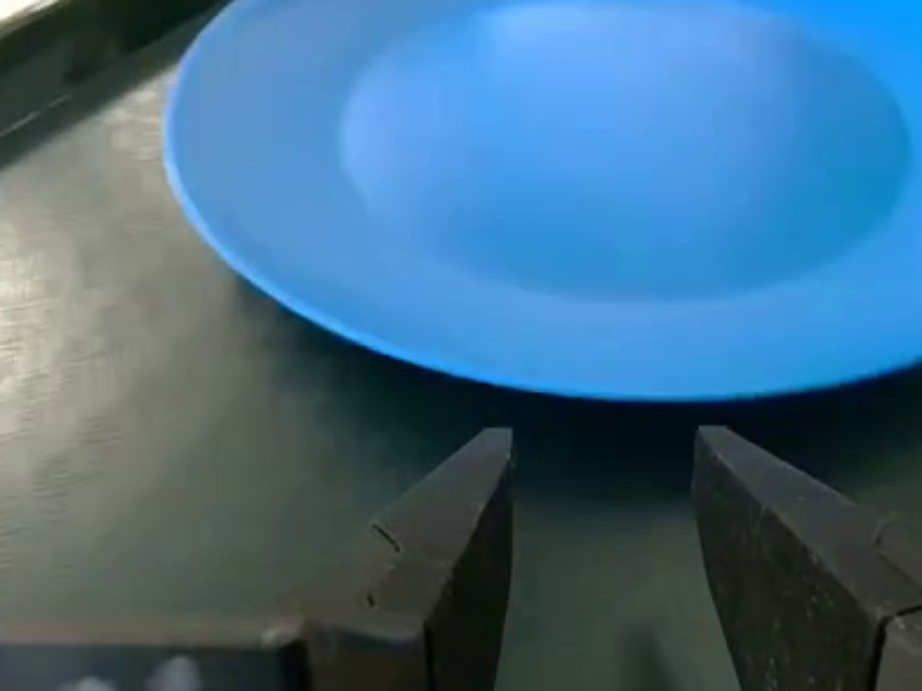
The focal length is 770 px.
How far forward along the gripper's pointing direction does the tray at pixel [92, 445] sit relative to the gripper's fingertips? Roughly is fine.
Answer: 4cm.
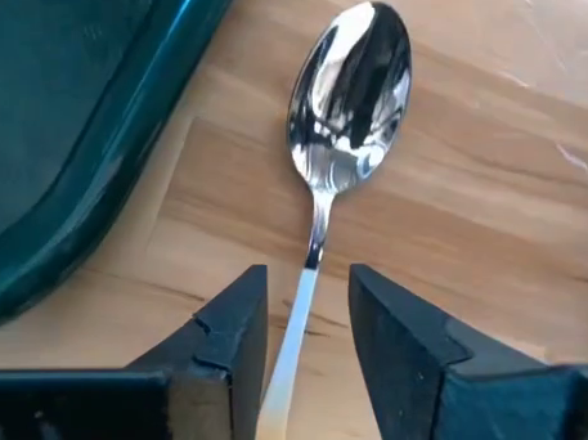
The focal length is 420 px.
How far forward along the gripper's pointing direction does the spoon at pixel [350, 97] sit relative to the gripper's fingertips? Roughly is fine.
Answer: 3cm.
